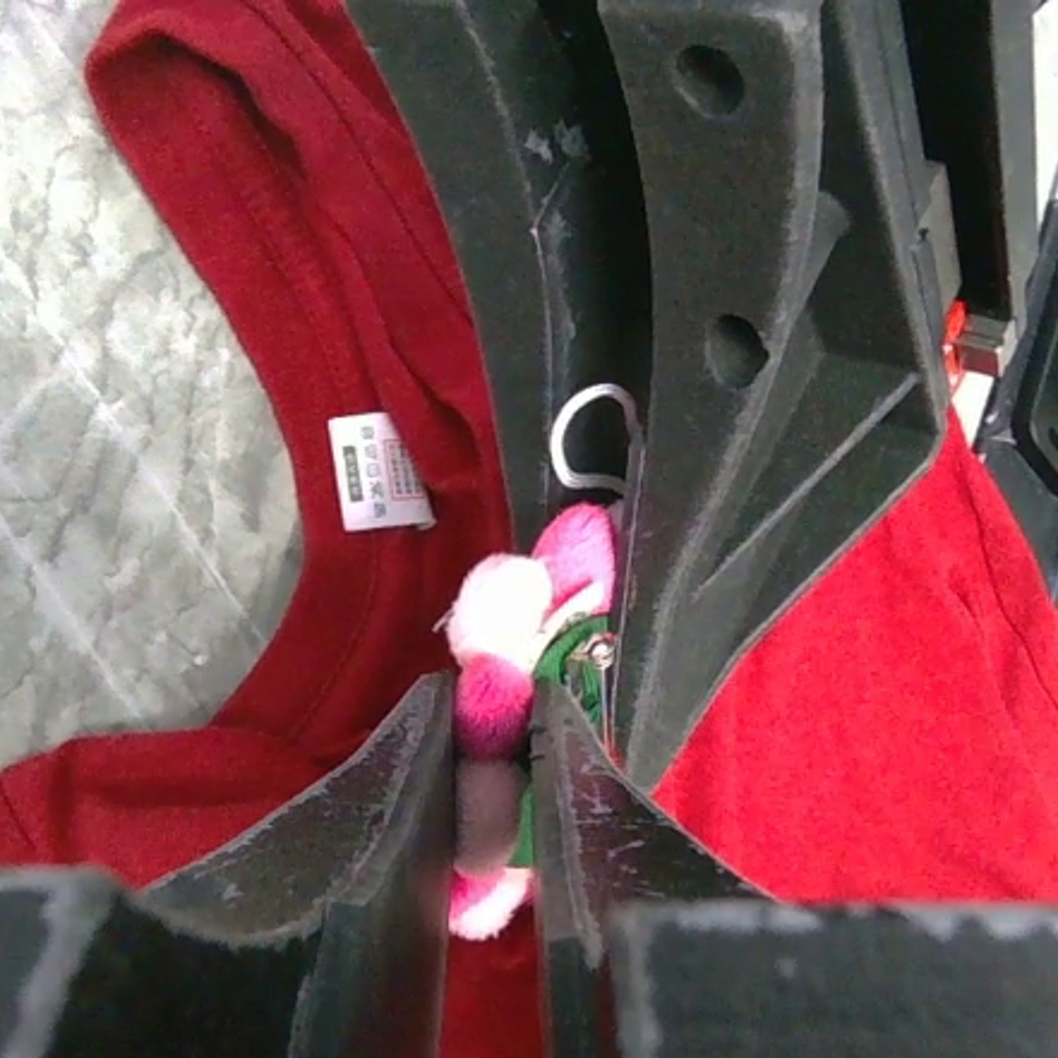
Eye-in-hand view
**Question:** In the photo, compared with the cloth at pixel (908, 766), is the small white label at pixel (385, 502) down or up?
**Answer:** up

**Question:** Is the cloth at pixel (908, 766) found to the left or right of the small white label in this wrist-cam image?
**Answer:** right

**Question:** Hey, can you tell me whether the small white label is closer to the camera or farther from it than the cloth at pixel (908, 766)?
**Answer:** closer

